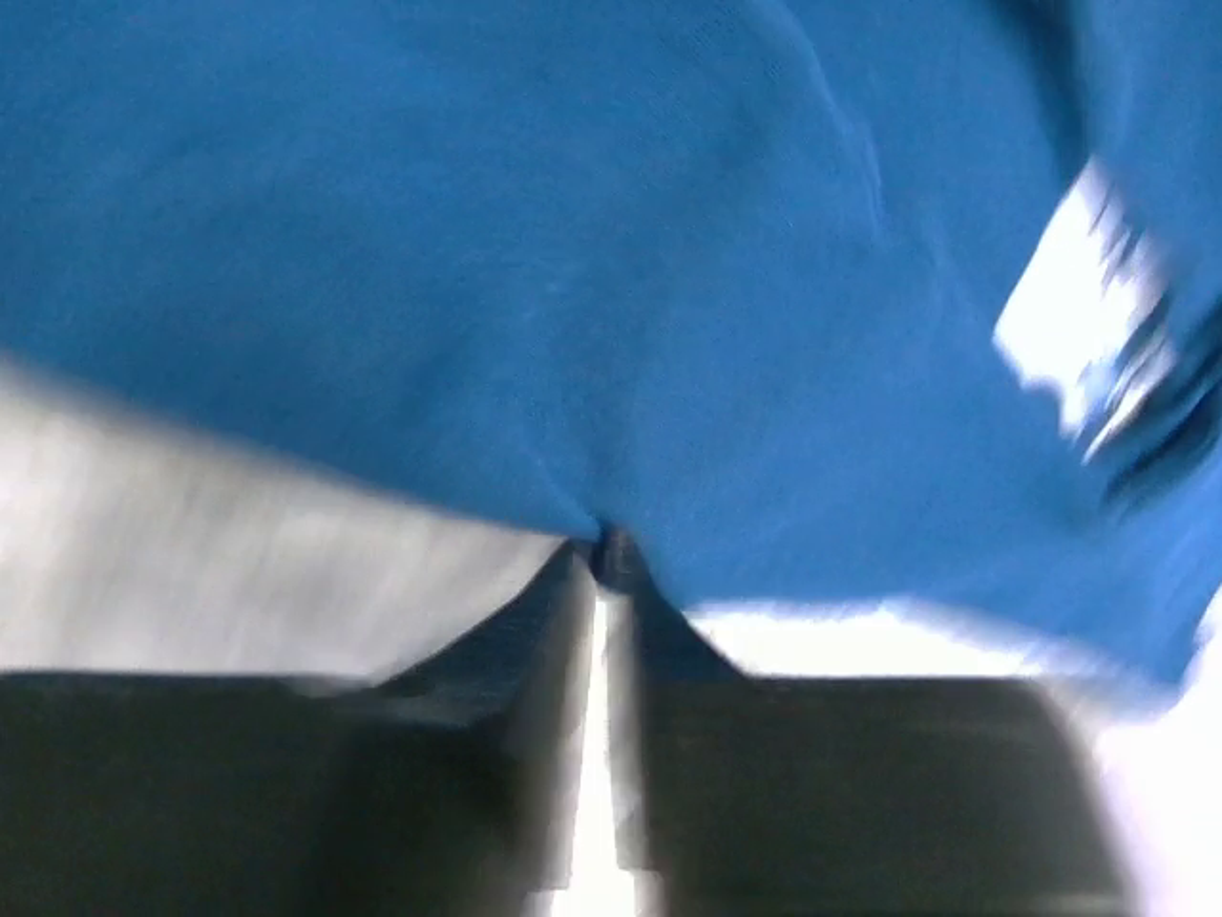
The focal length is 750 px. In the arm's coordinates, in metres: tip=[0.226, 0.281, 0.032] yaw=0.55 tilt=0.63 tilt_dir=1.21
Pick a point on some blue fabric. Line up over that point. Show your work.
Blue fabric: pixel (659, 268)
Spot straight below the gripper: (557, 501)
Error right in the image ≈ 0.027 m
Error up in the image ≈ 0.047 m
Image right, in the arm's axes = (cos(yaw), sin(yaw)) = (cos(0.55), sin(0.55)) = (0.853, 0.523)
Image up, in the arm's axes = (-sin(yaw), cos(yaw)) = (-0.523, 0.853)
Move = error right × image right + error up × image up = 0.027 × (0.853, 0.523) + 0.047 × (-0.523, 0.853) = (-0.002, 0.054) m
Target = tip + move = (0.226, 0.281) + (-0.002, 0.054) = (0.224, 0.335) m
Length of the move = √((-0.002)² + 0.054²) = 0.054 m
Lined up already (within 0.02 m)? 0.054 ≥ 0.02, so no
